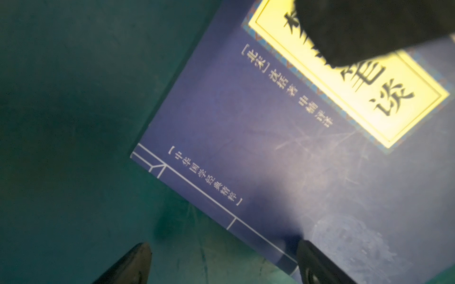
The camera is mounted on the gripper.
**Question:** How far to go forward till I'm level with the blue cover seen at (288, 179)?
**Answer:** 1.2 cm.

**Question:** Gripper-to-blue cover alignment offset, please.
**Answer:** 3.6 cm to the right and 3.1 cm up.

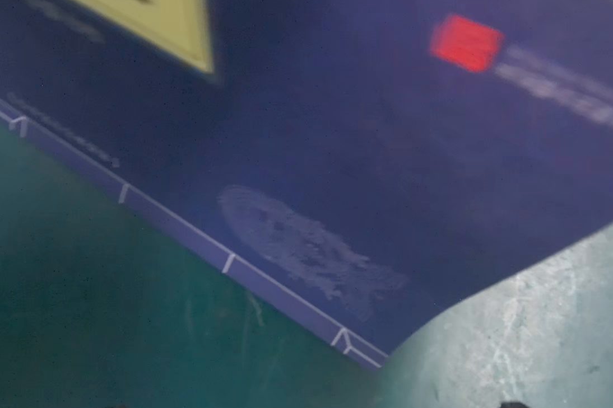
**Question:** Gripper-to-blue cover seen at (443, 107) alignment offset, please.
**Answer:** 1.9 cm to the right and 7.1 cm up.

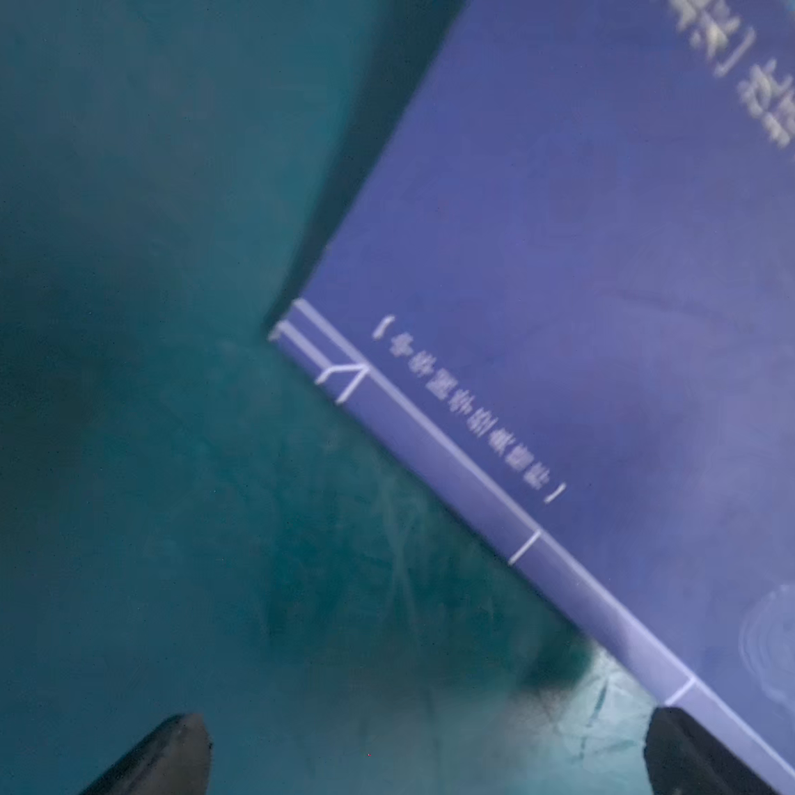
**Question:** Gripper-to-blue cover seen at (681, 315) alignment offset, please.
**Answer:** 4.8 cm to the right and 6.6 cm up.

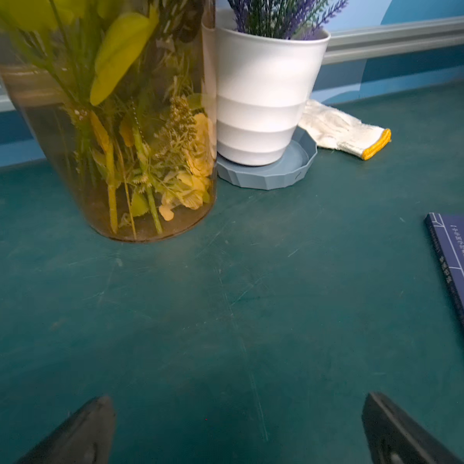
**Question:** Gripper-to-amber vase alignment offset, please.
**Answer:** 7.3 cm to the left and 10.2 cm up.

